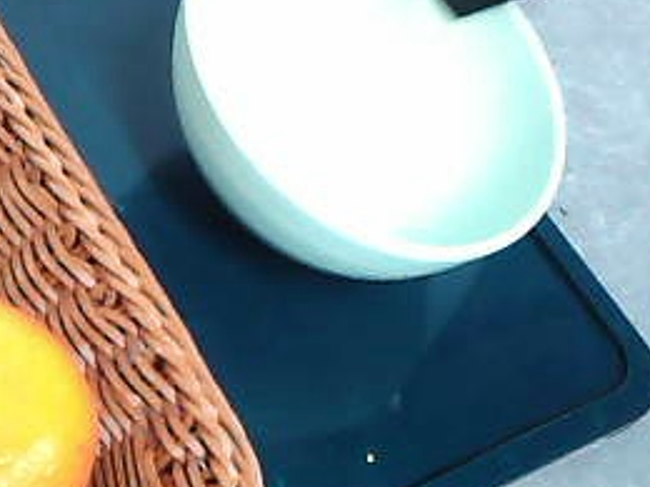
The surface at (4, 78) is 0.062 m above the tabletop.
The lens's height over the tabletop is 0.319 m.
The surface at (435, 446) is 0.000 m above the tabletop.
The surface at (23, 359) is 0.070 m above the tabletop.
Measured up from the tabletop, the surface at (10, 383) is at 0.071 m.
